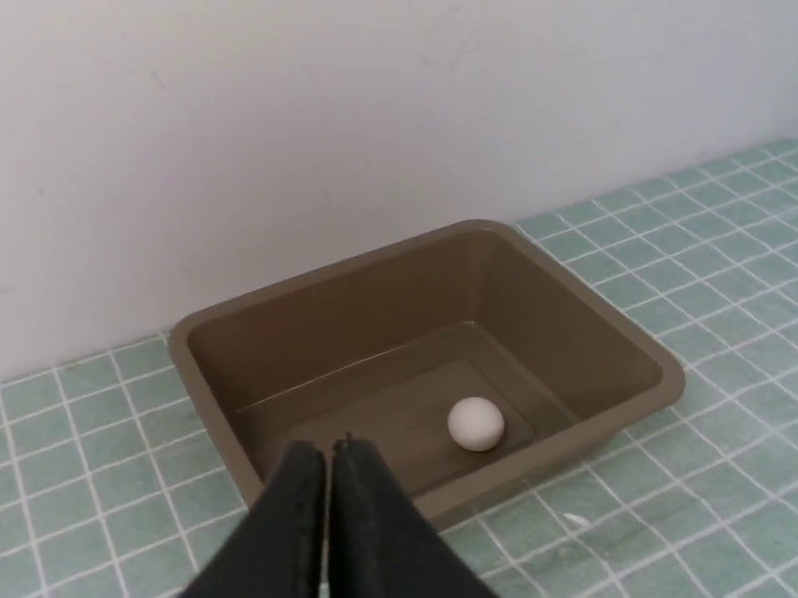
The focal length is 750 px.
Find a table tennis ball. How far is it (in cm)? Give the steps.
Pixel: (475, 418)
Opposite edges: (455, 404), (495, 444)
Apparent span = sqrt((495 - 455)^2 + (444 - 404)^2) = 57 px
Actual span: about 4.0 cm
Depth = focal length * actual span / apparent span = 750 * 4.0 / 57 = 52.6 cm
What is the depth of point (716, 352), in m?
0.646
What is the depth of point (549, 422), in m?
0.585
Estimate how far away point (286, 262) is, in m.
0.692
